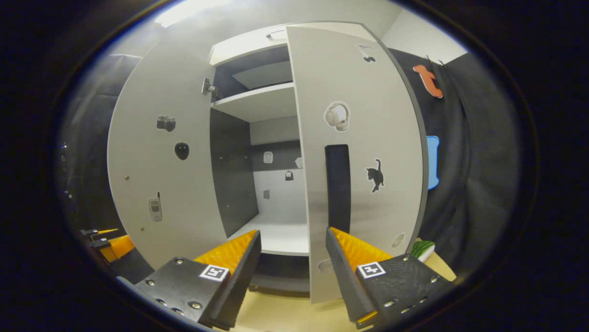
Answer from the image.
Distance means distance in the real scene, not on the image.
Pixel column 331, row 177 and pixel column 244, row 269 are one hundred eighty-eight millimetres apart.
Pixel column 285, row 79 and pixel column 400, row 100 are four hundred sixty-six millimetres apart.
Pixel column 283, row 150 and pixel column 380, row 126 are four hundred twenty-seven millimetres apart.
